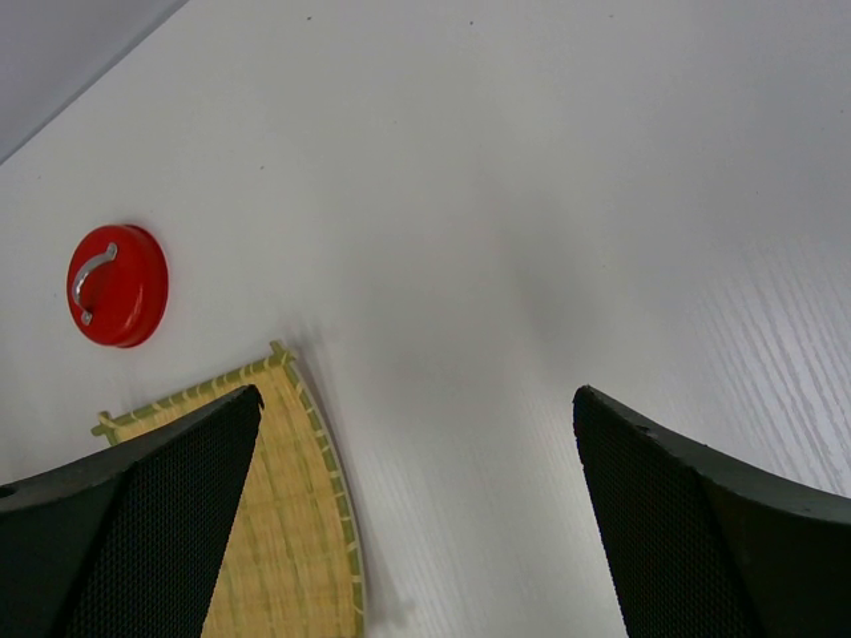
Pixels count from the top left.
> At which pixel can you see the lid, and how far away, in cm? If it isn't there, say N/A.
(117, 285), 43.5 cm
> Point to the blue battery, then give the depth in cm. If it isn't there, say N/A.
N/A
